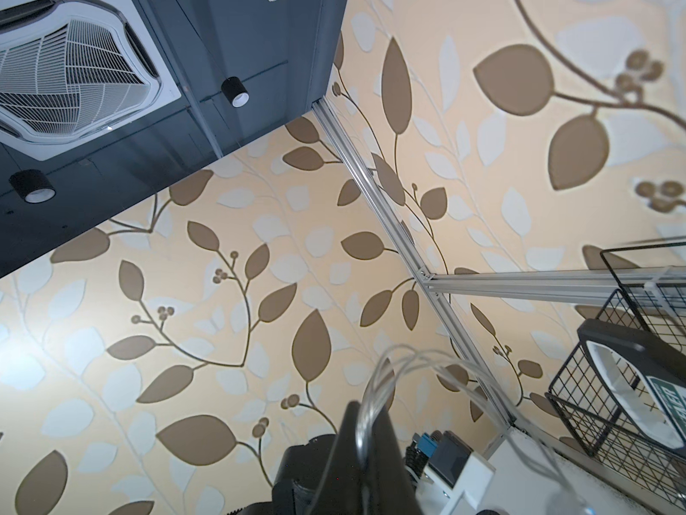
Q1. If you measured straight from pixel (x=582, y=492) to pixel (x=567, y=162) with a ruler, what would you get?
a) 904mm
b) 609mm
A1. b

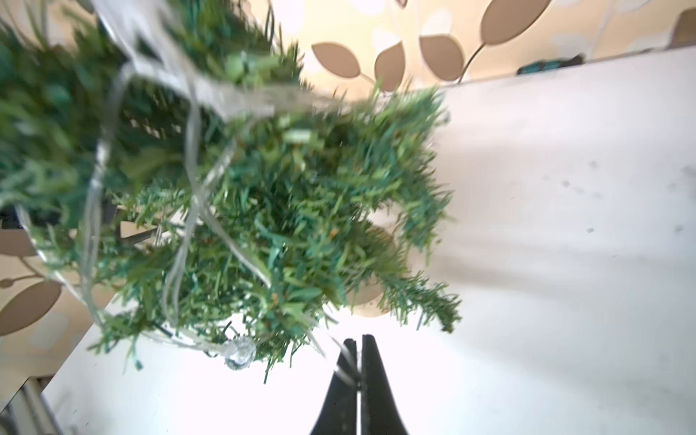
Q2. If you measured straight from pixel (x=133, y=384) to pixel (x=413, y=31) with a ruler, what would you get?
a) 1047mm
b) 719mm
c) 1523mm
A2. b

